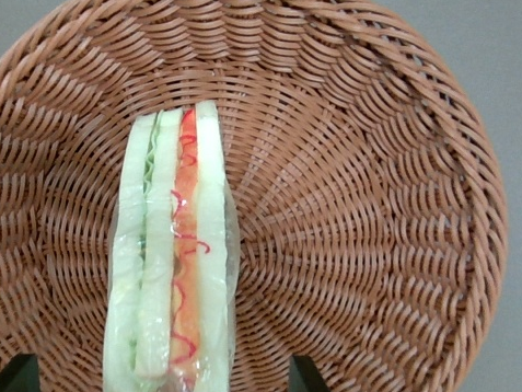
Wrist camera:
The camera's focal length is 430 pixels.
I need to line up with the sandwich at (x=171, y=286). How far sideways? Answer: 0.001m right.
Which way, up or down in its own camera frame, should the end effector shift to point directly at the sandwich at (x=171, y=286)? Answer: Up.
What distance along the pointing axis separates the jaws from the sandwich at (x=171, y=286)? Answer: 0.012m.
